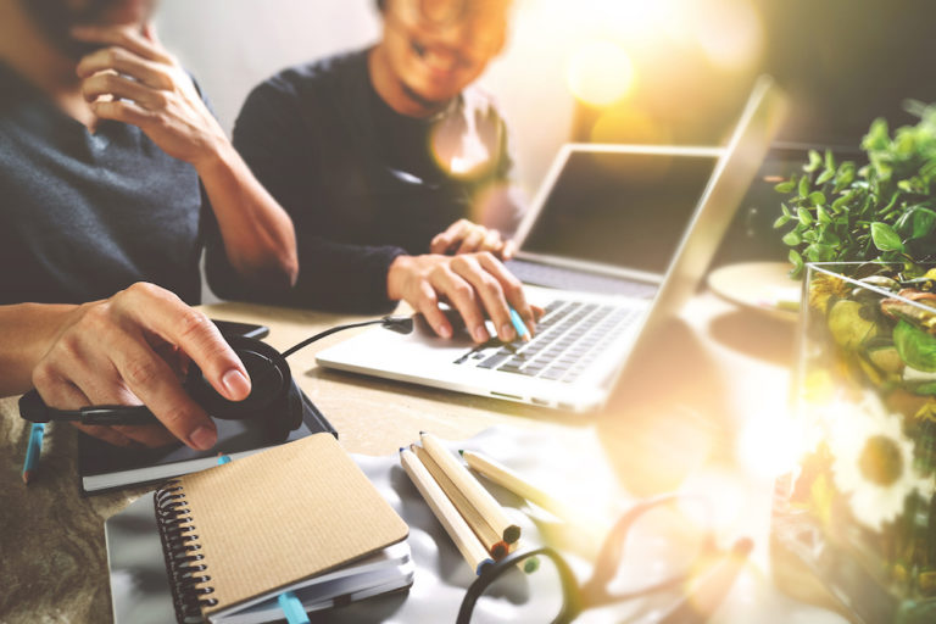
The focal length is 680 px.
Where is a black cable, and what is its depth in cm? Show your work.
Position in the image: (385, 322)
Edges: (283, 351), (412, 318)
Size in the image = √((412 − 283)² + (351 − 318)²) = 133 px
Actual size ≈ 11.9 cm
Distance = focal length × actual size / size in the image = 680 × 11.9 / 133 = 60.8 cm
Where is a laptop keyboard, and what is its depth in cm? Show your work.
Position in the image: (557, 341)
Edges: (457, 363), (638, 312)
Size in the image = √((638 − 457)² + (363 − 312)²) = 188 px
Actual size ≈ 15.7 cm
Distance = focal length × actual size / size in the image = 680 × 15.7 / 188 = 56.8 cm
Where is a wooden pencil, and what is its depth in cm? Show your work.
Position in the image: (446, 513)
Edges: (400, 449), (484, 567)
Size in the image = √((484 − 400)² + (567 − 449)²) = 145 px
Actual size ≈ 7.3 cm
Distance = focal length × actual size / size in the image = 680 × 7.3 / 145 = 34.2 cm
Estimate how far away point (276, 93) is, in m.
0.769
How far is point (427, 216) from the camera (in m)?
0.889
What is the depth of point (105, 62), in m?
0.612
